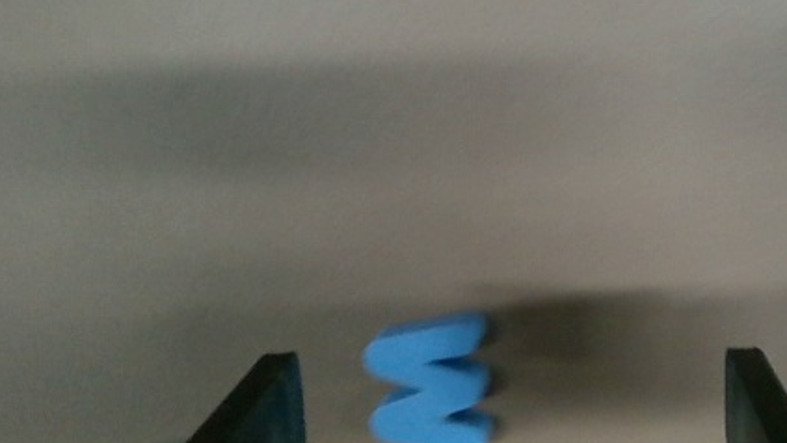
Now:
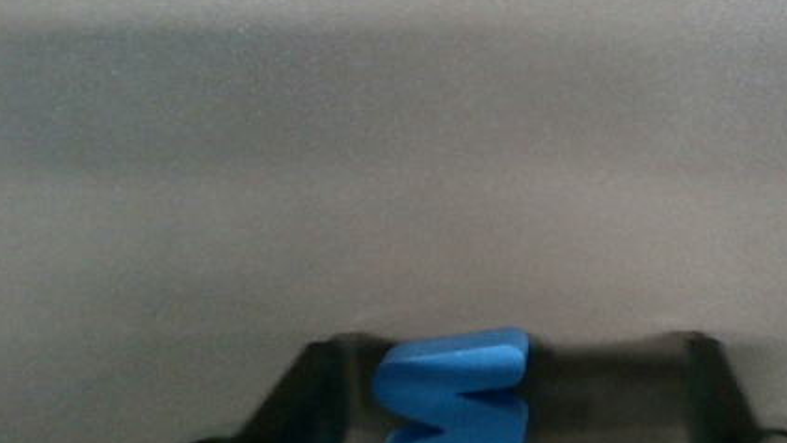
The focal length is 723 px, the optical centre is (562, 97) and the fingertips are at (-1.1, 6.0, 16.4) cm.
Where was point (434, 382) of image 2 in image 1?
[408, 353]
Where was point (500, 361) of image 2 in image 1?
[459, 335]
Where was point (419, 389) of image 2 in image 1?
[397, 359]
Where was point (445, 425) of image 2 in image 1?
[420, 385]
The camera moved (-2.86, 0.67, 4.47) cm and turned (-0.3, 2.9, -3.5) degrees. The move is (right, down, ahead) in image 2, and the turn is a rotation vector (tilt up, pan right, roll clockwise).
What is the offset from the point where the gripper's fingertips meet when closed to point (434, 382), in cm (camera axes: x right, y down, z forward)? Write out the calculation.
In image 1: (408, 353)
Lens distortion: small
Without the rotation = (408, 353) rotated by (0.3, -2.9, 3.5) degrees = (354, 341)
Parallax in x = 354 − 434 = -80 px
Pixels from centre = 354 − 562 = -208 px
Depth = (focal length × move right − pixels from centre × move ahead) ÷ parallax = (723 × (-2.86) − (-208) × 4.47) ÷ (-80) = (-2067.78 − (-929.76)) ÷ (-80) = -1138.02 ÷ (-80) = 14.2 cm
Right of the camera = (x − centre x) × depth ÷ focal length = (434 − 562) × 14.2 ÷ 723 = -2.5 cm
Down from the camera = (y − centre y) × depth ÷ focal length = (382 − 97) × 14.2 ÷ 723 = 5.6 cm
Offset = (right, down, depth) − fingertips = (-2.5, 5.6, 14.2) − (-1.1, 6.0, 16.4) = (-1.4, -0.4, -2.2) cm
Between the fingers? yes
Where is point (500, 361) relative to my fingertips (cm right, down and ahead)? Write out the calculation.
In image 1: (459, 335)
Lens distortion: small
Without the rotation = (459, 335) rotated by (0.3, -2.9, 3.5) degrees = (407, 325)
Parallax in x = 407 − 500 = -93 px
Pixels from centre = 407 − 562 = -155 px
Depth = (focal length × move right − pixels from centre × move ahead) ÷ parallax = (723 × (-2.86) − (-155) × 4.47) ÷ (-93) = (-2067.78 − (-692.85)) ÷ (-93) = -1374.93 ÷ (-93) = 14.8 cm
Right of the camera = (x − centre x) × depth ÷ focal length = (500 − 562) × 14.8 ÷ 723 = -1.3 cm
Down from the camera = (y − centre y) × depth ÷ focal length = (361 − 97) × 14.8 ÷ 723 = 5.4 cm
Offset = (right, down, depth) − fingertips = (-1.3, 5.4, 14.8) − (-1.1, 6.0, 16.4) = (-0.2, -0.6, -1.6) cm
Between the fingers? yes
